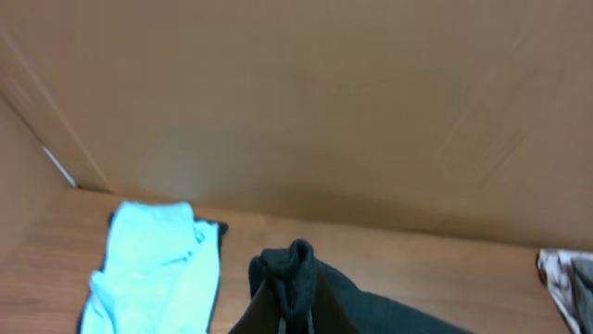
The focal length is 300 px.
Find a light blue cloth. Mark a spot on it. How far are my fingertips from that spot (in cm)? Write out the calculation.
Where the fingertips would meet: pixel (294, 274), depth ≈ 9.5 cm
Light blue cloth: pixel (155, 284), depth ≈ 57.1 cm
Forward = object depth - fingertip depth = 57.1 - 9.5 = 47.6 cm
Right of the fingertips ≈ -27.1 cm
Down from the fingertips ≈ 18.9 cm
Distance = √(forward² + right² + down²) = √(47.6² + (-27.1)² + 18.9²) = 57.9 cm
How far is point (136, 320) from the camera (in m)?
0.52
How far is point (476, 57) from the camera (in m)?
0.40
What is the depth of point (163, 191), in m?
0.70
